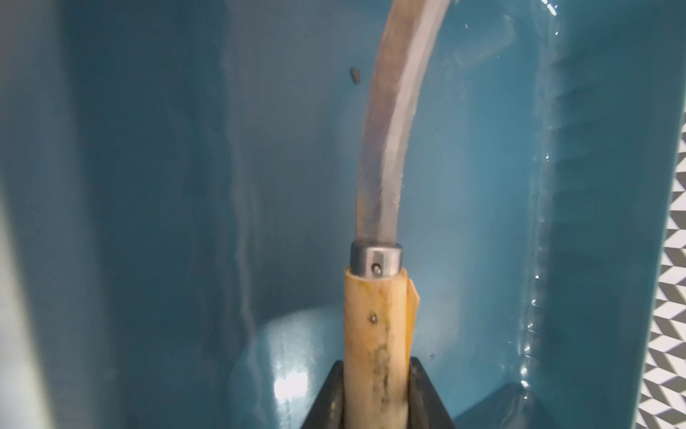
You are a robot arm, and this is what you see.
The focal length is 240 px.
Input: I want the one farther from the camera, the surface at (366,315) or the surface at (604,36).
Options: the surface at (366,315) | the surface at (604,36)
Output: the surface at (604,36)
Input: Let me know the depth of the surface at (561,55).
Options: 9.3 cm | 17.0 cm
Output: 17.0 cm
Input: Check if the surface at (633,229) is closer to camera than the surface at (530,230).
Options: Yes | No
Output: Yes
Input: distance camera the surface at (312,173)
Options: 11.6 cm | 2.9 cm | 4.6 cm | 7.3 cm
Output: 11.6 cm
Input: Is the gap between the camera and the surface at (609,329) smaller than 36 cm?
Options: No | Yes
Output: Yes
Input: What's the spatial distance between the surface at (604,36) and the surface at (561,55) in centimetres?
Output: 2.1 cm
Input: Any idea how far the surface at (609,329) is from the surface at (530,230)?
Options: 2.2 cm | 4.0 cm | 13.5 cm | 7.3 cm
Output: 7.3 cm
